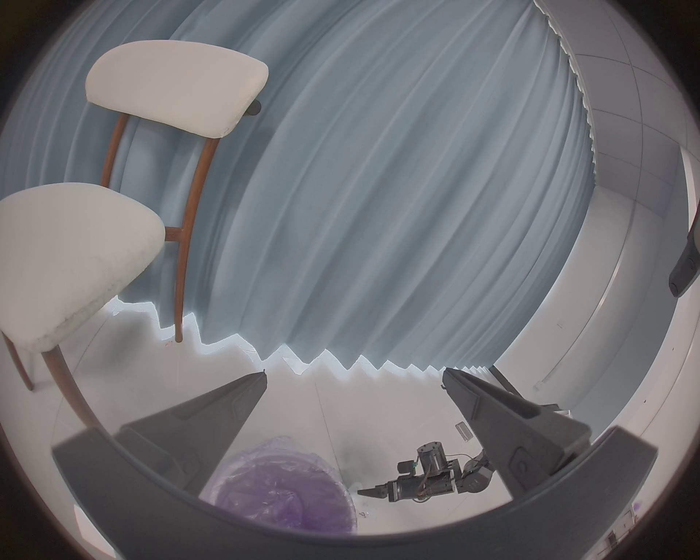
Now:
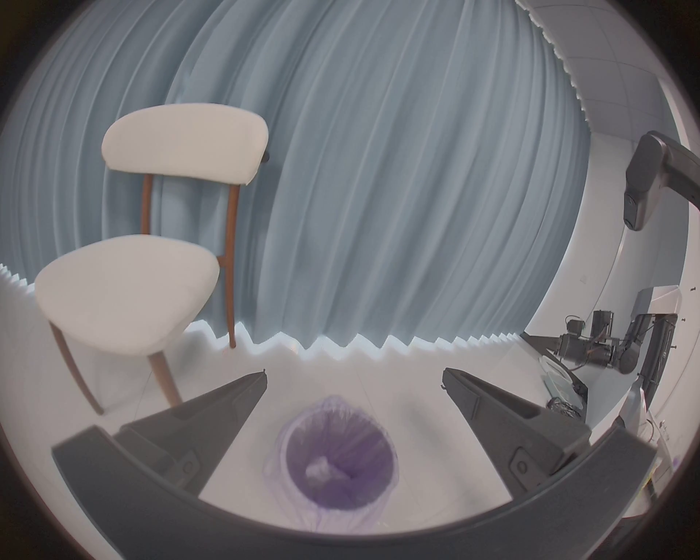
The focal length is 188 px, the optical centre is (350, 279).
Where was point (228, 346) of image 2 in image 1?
[172, 340]
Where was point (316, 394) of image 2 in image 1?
[267, 414]
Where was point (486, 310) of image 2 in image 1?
[464, 341]
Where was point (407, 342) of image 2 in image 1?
[378, 366]
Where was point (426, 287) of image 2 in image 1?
[410, 310]
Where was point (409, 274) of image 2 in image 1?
[396, 293]
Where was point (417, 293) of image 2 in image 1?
[399, 314]
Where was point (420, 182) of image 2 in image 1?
[429, 192]
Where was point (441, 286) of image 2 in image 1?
[426, 311]
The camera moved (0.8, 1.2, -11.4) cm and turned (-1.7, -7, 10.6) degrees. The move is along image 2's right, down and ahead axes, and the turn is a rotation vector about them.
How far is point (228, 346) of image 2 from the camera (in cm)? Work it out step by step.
In image 1: (172, 340)
Lens distortion: too large to triangulate
Depth by eye ≈ 65.5 cm
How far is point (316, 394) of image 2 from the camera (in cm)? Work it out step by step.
In image 1: (267, 414)
Lens distortion: too large to triangulate
Depth by eye ≈ 62.2 cm
